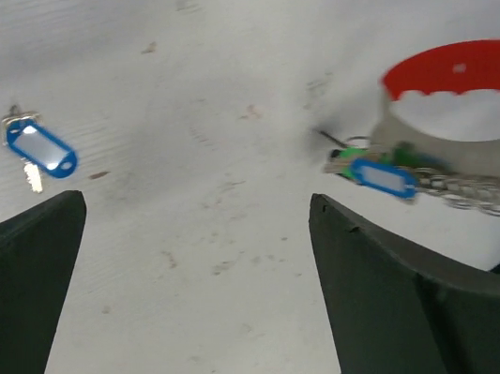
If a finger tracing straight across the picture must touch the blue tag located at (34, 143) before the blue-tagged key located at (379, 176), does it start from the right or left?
Left.
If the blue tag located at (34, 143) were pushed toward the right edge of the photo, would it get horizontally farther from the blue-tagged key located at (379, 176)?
No.
